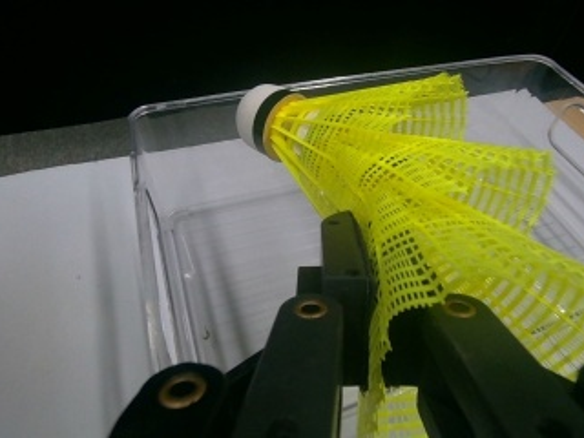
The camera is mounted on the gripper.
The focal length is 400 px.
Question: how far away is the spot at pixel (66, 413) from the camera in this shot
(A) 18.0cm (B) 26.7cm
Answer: (A)

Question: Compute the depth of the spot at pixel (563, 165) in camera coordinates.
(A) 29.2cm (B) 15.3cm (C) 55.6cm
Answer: (A)

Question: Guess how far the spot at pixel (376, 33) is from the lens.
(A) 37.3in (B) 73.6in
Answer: (A)

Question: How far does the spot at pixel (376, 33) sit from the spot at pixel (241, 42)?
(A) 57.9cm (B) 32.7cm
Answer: (B)

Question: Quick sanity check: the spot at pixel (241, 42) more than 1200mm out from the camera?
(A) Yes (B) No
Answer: (B)

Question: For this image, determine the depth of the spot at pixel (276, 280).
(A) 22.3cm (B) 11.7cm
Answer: (A)

